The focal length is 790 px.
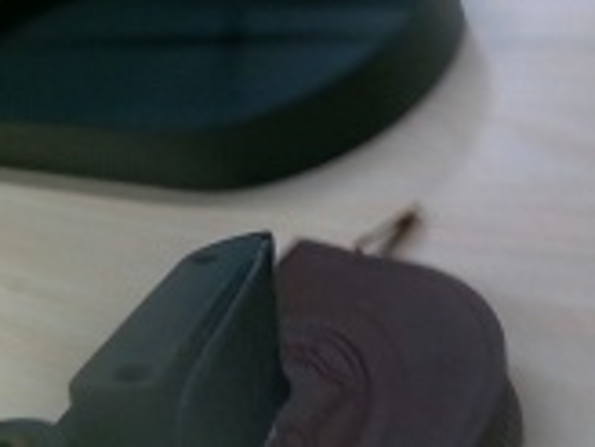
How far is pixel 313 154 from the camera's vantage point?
27.5cm

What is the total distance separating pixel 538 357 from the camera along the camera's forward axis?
0.190 meters

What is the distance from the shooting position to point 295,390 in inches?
7.05

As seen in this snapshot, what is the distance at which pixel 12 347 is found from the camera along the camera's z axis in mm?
275

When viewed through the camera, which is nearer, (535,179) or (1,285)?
(535,179)

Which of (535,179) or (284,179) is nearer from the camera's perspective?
(535,179)

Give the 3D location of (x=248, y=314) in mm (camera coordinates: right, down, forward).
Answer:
(-5, 10, 92)

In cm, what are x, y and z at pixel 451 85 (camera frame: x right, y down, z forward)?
(5.7, -5.0, 28.4)

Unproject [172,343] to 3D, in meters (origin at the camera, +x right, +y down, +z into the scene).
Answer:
(-0.011, 0.011, 0.078)

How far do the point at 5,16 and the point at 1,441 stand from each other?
43.2 cm

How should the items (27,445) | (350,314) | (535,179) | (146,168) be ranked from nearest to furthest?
(27,445), (350,314), (535,179), (146,168)

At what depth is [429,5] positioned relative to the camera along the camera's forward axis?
0.278 meters

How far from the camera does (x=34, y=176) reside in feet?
1.143

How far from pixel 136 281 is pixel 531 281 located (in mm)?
133

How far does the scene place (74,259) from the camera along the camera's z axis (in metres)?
0.296

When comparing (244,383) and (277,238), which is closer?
(244,383)

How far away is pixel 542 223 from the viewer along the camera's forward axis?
220 millimetres

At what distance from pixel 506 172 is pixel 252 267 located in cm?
16.2

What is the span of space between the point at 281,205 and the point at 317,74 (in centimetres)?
7.1

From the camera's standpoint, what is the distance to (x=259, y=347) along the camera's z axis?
96 millimetres

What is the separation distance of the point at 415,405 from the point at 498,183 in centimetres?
9.7

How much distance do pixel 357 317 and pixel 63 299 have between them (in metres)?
0.131

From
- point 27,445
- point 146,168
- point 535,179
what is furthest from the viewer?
point 146,168
